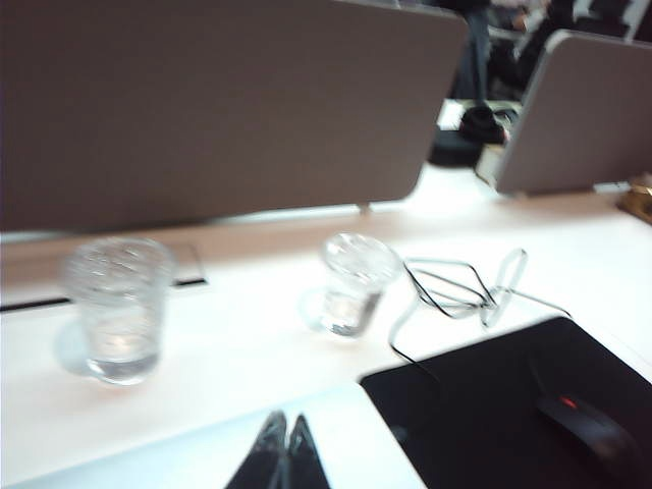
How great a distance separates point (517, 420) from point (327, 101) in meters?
0.476

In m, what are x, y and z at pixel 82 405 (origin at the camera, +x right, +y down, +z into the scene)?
(-0.234, 0.149, 0.431)

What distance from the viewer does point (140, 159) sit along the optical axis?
1.976 ft

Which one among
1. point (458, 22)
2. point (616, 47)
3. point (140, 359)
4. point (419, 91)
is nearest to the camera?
point (140, 359)

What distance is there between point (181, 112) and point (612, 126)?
88.9cm

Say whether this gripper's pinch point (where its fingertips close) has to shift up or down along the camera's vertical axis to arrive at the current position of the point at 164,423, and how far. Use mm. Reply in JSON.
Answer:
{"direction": "down", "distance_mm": 127}

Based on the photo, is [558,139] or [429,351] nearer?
[429,351]

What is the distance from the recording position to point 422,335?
0.595 meters

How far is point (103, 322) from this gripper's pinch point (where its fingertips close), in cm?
36.7

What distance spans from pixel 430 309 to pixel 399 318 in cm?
5.5

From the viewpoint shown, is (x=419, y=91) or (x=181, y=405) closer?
(x=181, y=405)

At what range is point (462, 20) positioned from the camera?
0.678 m

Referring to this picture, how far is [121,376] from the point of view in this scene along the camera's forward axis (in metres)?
0.450

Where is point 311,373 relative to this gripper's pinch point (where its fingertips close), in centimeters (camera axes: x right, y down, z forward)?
(-1.7, 10.3, 41.5)

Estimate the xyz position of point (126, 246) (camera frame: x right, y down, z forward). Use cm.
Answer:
(-19.9, 0.0, 44.4)

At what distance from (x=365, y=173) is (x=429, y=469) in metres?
0.484

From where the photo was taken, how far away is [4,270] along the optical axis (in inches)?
22.34

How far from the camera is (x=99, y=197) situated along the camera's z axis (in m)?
0.611

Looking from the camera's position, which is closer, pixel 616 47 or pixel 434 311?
pixel 434 311

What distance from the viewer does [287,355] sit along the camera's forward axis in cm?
52.8

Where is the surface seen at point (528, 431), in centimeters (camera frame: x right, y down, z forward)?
(20.3, 19.5, 48.8)

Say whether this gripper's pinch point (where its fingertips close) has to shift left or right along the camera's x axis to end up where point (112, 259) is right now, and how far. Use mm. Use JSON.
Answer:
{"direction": "left", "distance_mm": 195}

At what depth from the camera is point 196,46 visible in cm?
54.7

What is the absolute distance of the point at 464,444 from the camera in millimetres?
460

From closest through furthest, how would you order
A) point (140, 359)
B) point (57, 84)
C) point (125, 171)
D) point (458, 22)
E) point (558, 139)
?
1. point (140, 359)
2. point (57, 84)
3. point (125, 171)
4. point (458, 22)
5. point (558, 139)

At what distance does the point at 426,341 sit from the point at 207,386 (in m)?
0.272

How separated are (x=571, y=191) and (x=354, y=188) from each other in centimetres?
64.7
